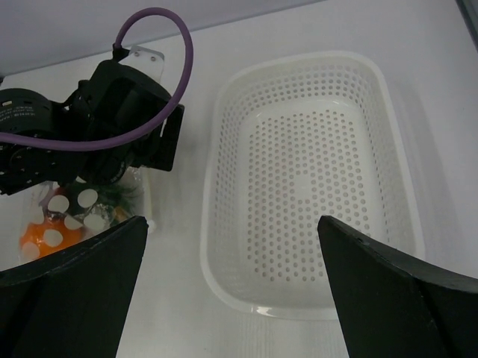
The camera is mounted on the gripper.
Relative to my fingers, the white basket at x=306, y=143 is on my right.
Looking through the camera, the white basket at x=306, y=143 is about 46.2 centimetres away.
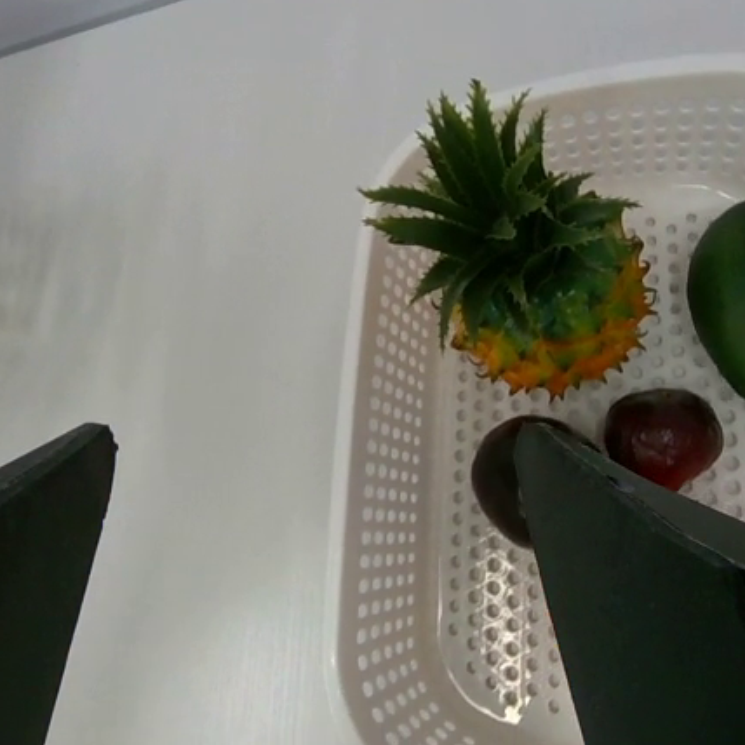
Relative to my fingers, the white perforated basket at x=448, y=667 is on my right.
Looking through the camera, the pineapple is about 27.5 centimetres away.
